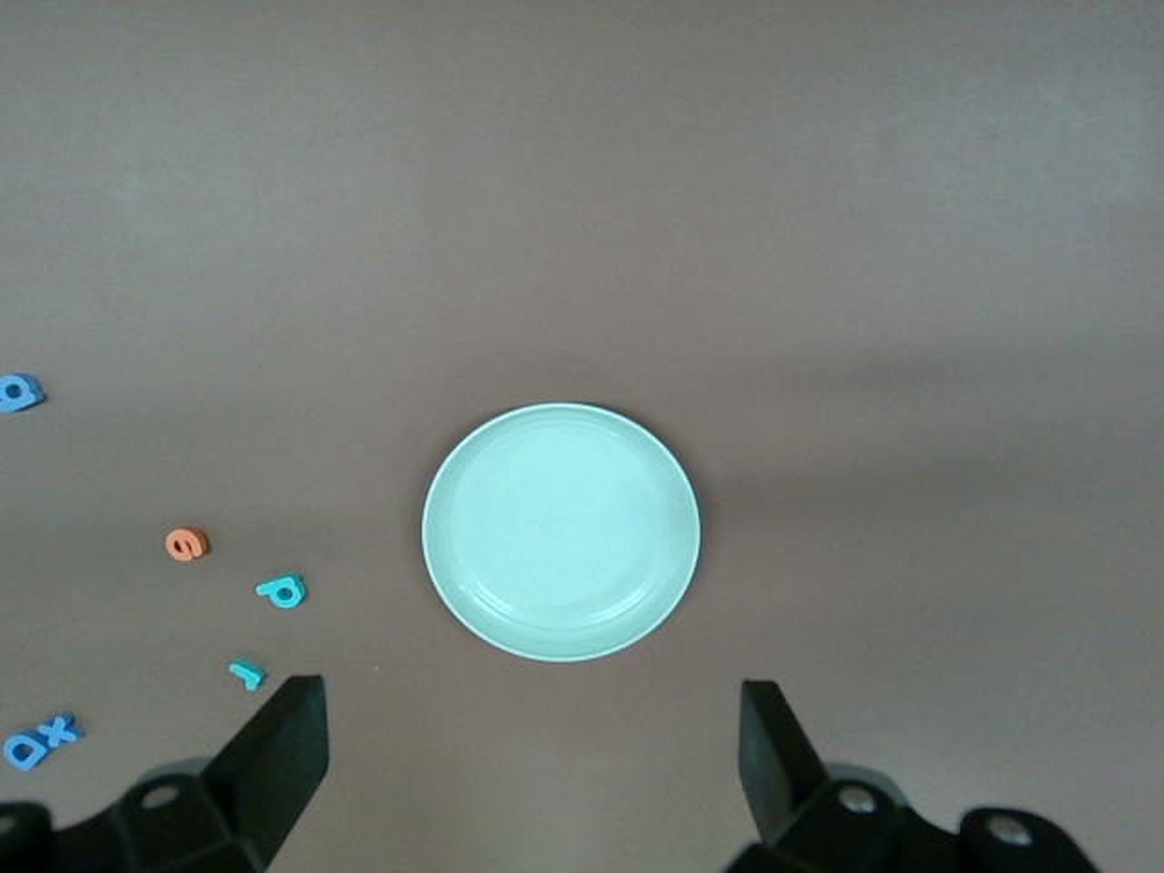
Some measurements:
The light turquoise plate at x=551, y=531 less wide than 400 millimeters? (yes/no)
Yes.
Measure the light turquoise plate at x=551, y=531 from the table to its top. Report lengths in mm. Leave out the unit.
20
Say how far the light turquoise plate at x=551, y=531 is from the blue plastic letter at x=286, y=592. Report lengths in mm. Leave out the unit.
211
